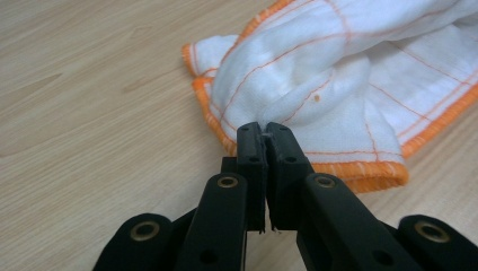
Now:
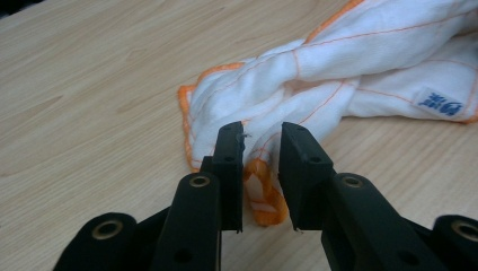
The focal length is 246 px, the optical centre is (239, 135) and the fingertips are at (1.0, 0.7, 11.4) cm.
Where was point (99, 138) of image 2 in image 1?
[104, 118]
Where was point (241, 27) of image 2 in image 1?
[253, 7]
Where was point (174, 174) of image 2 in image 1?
[185, 157]
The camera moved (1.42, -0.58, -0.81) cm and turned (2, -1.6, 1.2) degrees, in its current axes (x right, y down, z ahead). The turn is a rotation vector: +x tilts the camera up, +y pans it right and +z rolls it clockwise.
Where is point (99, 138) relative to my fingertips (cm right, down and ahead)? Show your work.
Match in image 1: (104, 118)
Lens distortion: small
Without the rotation = (104, 118) rotated by (-2, 1.6, -1.2) degrees = (113, 130)
Disparity in x = 113 - 99 = 14 px
Pixels from centre = 113 - 239 = -126 px
Depth = (focal length × move right - pixels from centre × move ahead) / disparity = (246 × 1.42 - (-126) × (-0.81)) / 14 = (349.32 - 102.06) / 14 = 247.26 / 14 = 17.7 cm
Right of the camera = (x - centre x) × depth / focal length = (99 - 239) × 17.7 / 246 = -10.1 cm
Down from the camera = (y - centre y) × depth / focal length = (138 - 135) × 17.7 / 246 = 0.2 cm
From the fingertips = (right, down, depth) - fingertips = (-10.1, 0.2, 17.7) - (1.0, 0.7, 11.4) = (-11.1, -0.5, 6.3) cm
Between the fingers? no
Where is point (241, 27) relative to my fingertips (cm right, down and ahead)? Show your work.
Match in image 1: (253, 7)
Lens distortion: small
Without the rotation = (253, 7) rotated by (-2, 1.6, -1.2) degrees = (257, 17)
Disparity in x = 257 - 241 = 16 px
Pixels from centre = 257 - 239 = 18 px
Depth = (focal length × move right - pixels from centre × move ahead) / disparity = (246 × 1.42 - 18 × (-0.81)) / 16 = (349.32 - (-14.58)) / 16 = 363.9 / 16 = 22.7 cm
Right of the camera = (x - centre x) × depth / focal length = (241 - 239) × 22.7 / 246 = 0.2 cm
Down from the camera = (y - centre y) × depth / focal length = (27 - 135) × 22.7 / 246 = -10.0 cm
From the fingertips = (right, down, depth) - fingertips = (0.2, -10.0, 22.7) - (1.0, 0.7, 11.4) = (-0.8, -10.7, 11.3) cm
Between the fingers? no
